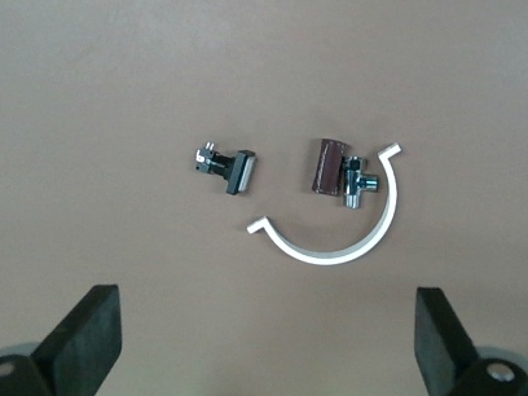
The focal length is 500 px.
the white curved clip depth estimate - 0.574 m
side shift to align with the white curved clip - right by 0.075 m
